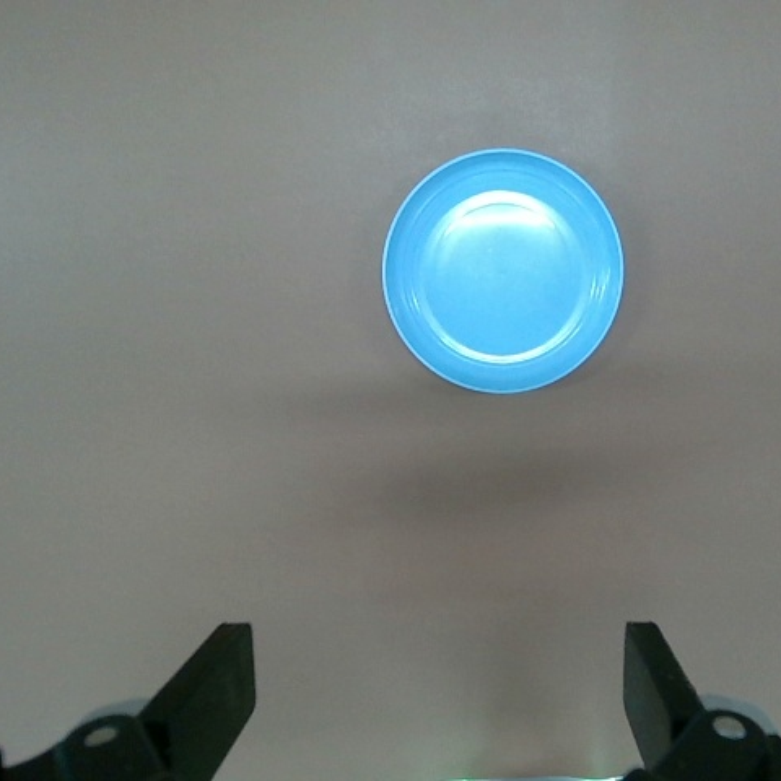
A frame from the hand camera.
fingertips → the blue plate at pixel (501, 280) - 406 mm
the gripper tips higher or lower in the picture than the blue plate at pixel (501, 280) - lower
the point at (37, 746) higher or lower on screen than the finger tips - lower
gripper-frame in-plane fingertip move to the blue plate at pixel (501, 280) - right by 28 mm; up by 128 mm
